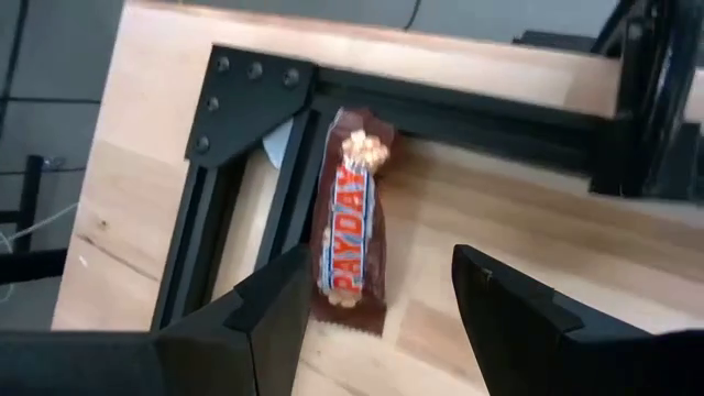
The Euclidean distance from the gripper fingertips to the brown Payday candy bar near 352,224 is 0.033 meters.
